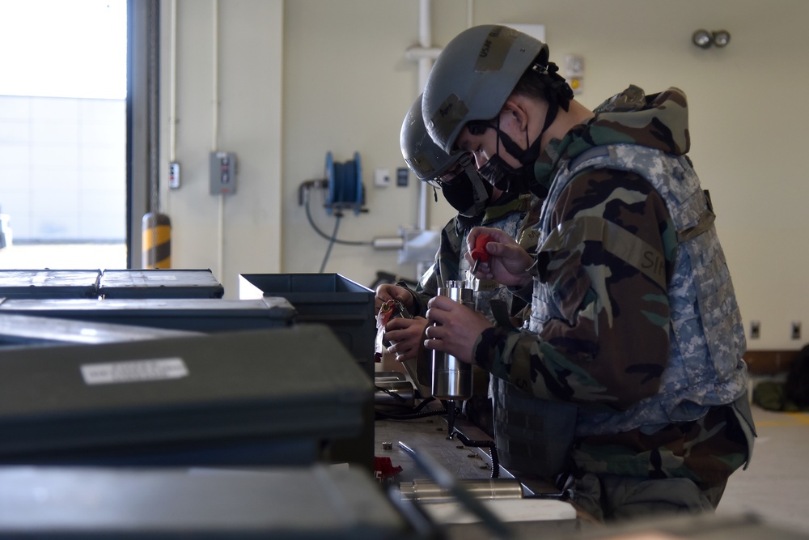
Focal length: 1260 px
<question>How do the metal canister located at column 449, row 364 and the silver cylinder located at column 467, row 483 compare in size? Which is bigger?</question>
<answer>the metal canister</answer>
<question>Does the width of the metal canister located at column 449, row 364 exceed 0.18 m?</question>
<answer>nope</answer>
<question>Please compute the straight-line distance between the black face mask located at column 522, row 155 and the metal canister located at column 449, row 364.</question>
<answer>0.4 m</answer>
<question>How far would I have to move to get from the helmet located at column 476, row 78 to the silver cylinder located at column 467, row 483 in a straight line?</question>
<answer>0.8 m</answer>
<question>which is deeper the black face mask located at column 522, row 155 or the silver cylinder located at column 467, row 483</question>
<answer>the black face mask</answer>
